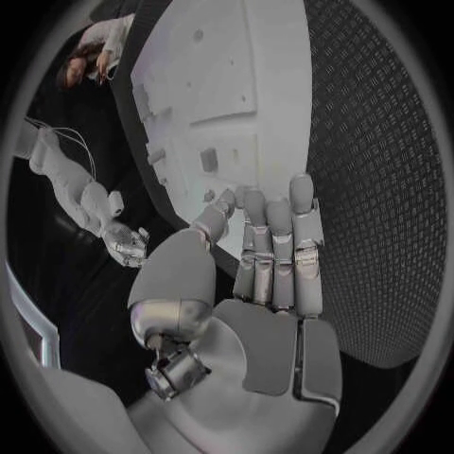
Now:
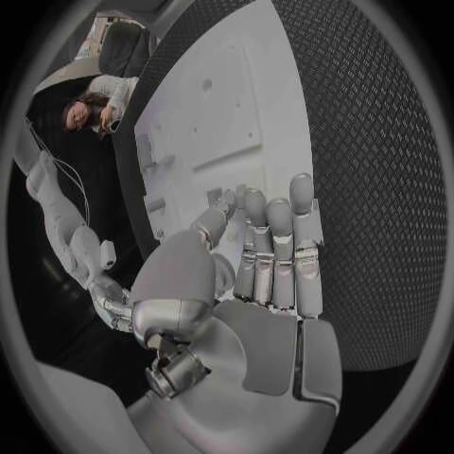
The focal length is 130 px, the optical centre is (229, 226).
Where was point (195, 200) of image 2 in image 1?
[192, 154]
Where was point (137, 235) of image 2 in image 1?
[143, 177]
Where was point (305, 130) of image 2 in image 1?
[309, 105]
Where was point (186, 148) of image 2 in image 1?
[182, 102]
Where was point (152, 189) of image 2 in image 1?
[153, 138]
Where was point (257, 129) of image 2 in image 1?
[252, 93]
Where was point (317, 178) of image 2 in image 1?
[314, 160]
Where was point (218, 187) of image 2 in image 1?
[212, 147]
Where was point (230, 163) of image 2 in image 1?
[224, 124]
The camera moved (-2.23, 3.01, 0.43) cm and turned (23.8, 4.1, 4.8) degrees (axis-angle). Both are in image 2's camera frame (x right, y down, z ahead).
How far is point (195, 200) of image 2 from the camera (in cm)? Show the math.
In image 1: (192, 154)
Lens distortion: too large to triangulate
Depth ≈ 20.1 cm
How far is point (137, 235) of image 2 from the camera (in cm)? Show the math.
In image 1: (143, 177)
Lens distortion: too large to triangulate
Depth ≈ 45.4 cm
